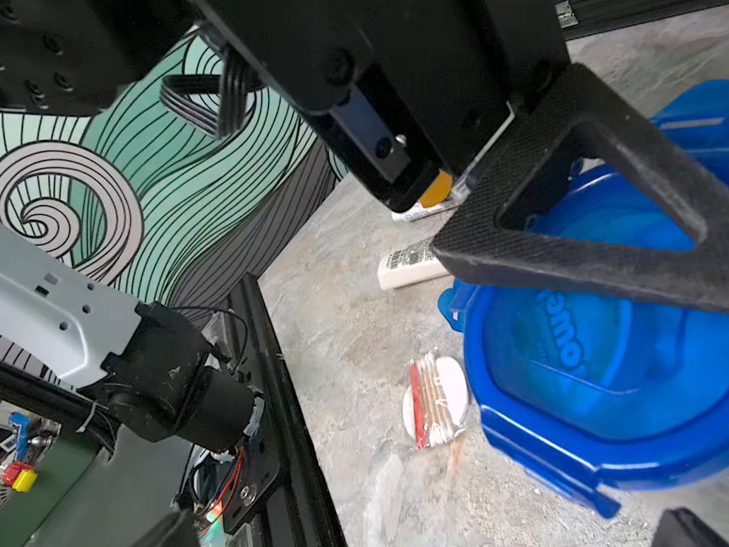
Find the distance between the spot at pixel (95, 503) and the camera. 66.3 cm
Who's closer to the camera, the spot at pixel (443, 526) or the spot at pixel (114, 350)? the spot at pixel (443, 526)
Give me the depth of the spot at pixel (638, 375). 10.3 cm
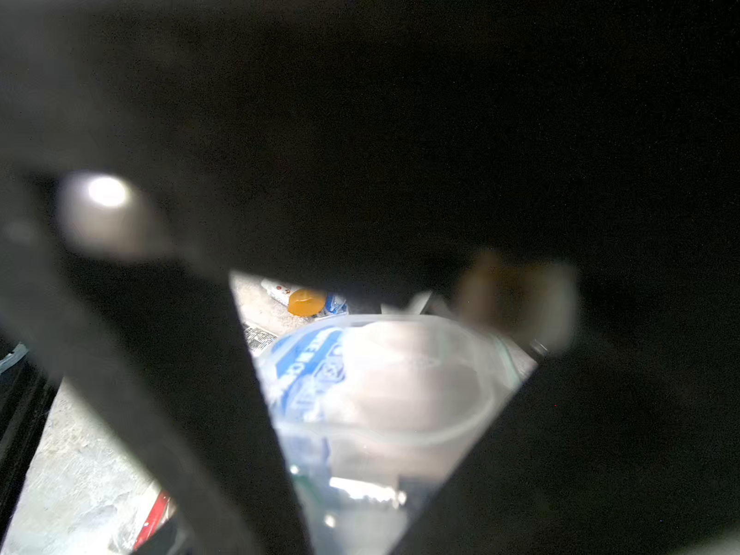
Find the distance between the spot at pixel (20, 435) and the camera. 26.0 cm
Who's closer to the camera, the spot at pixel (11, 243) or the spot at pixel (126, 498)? the spot at pixel (11, 243)
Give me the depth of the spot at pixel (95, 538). 22.0 cm
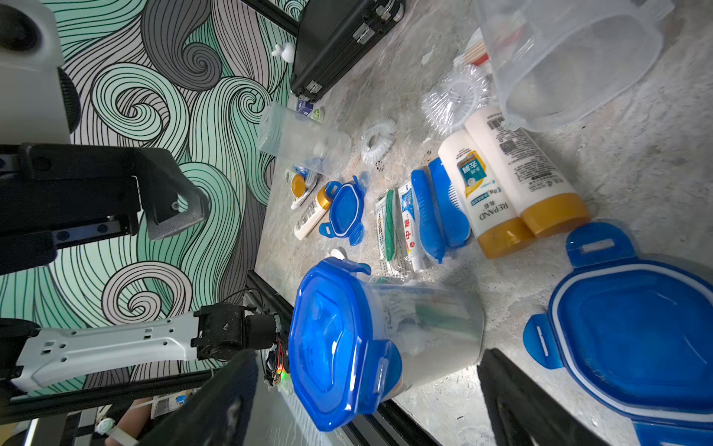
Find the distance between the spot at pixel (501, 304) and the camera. 21.3 cm
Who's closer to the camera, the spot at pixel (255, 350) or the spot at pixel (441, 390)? the spot at pixel (441, 390)
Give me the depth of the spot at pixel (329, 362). 14.2 cm
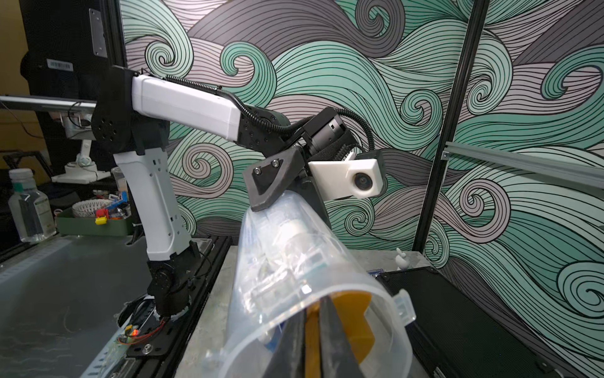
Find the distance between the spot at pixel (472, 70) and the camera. 64.6 cm
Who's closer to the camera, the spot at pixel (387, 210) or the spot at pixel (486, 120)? the spot at pixel (486, 120)
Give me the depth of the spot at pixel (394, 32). 64.5 cm
